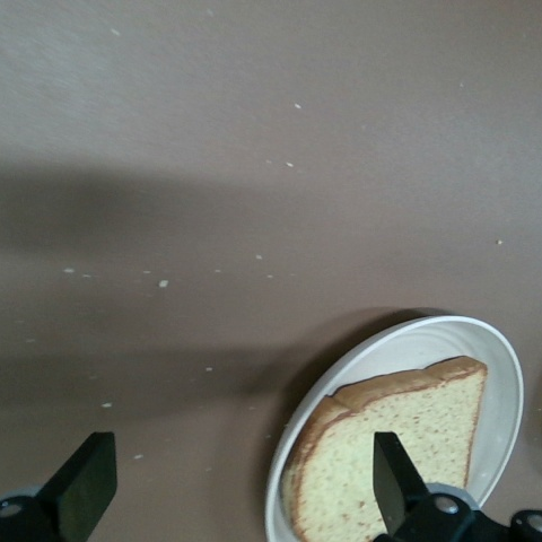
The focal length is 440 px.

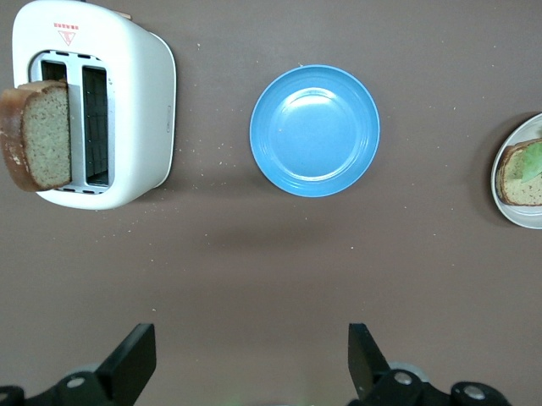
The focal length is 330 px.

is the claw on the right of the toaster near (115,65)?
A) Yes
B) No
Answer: A
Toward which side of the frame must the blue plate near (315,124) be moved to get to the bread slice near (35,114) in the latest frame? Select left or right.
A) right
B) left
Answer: B
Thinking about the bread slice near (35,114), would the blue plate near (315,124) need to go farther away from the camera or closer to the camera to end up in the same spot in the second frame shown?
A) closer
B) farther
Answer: A
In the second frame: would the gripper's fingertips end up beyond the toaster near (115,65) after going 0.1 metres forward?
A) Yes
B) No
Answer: B
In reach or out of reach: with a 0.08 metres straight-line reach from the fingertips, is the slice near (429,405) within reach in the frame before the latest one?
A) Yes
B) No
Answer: B
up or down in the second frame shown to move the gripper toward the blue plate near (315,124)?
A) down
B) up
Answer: B
